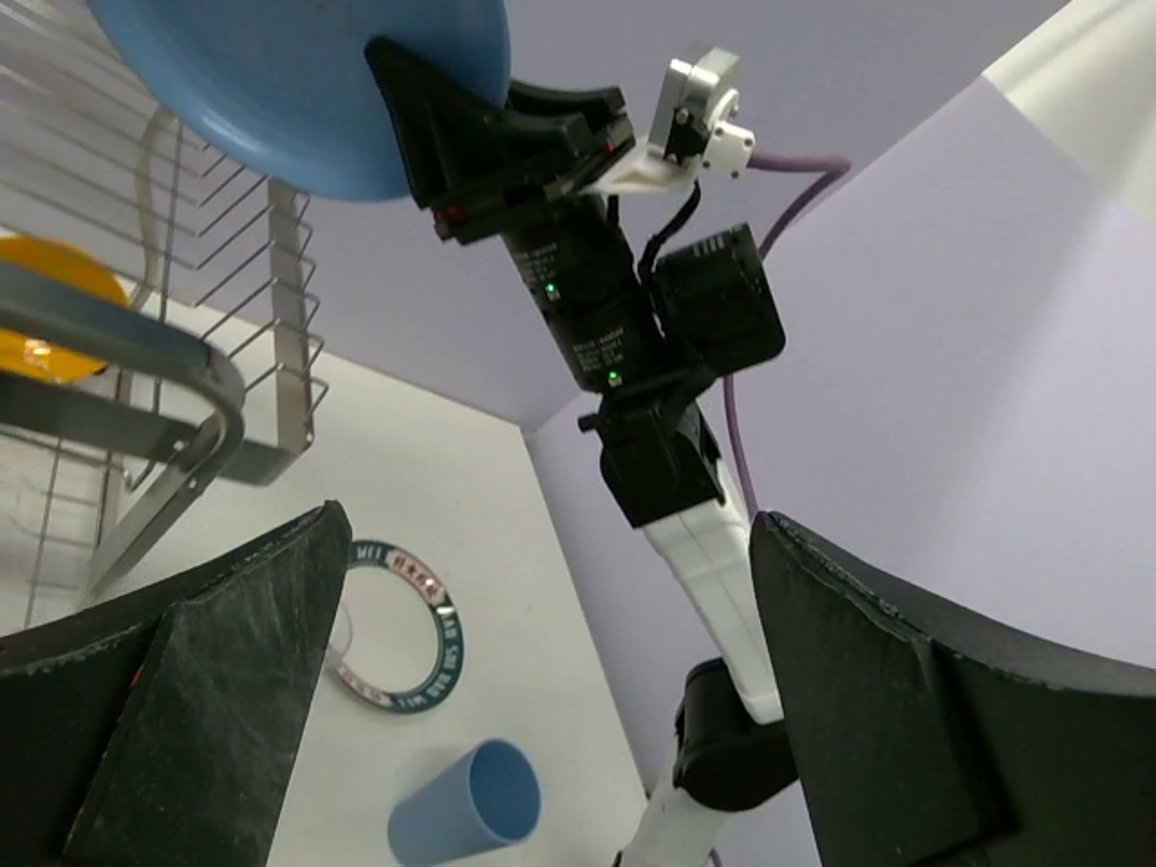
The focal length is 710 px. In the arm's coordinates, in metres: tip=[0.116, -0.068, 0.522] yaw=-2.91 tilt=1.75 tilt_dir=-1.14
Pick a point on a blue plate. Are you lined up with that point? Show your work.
Blue plate: at (271, 76)
Where the gripper would land if lowered vertically: below the image
Offset right in the image ≈ -0.137 m
Offset up in the image ≈ 0.278 m
Image right, in the arm's axes = (cos(yaw), sin(yaw)) = (cos(-2.91), sin(-2.91)) = (-0.973, -0.230)
Image up, in the arm's axes = (-sin(yaw), cos(yaw)) = (0.230, -0.973)
Move = offset right × image right + offset up × image up = -0.137 × (-0.973, -0.230) + 0.278 × (0.230, -0.973) = (0.197, -0.239) m
New position = tip + move = (0.116, -0.068) + (0.197, -0.239) = (0.313, -0.307) m
Distance to move = √(0.197² + (-0.239)²) = 0.310 m
Lined up (within 0.02 m)? 0.310 ≥ 0.02, so no
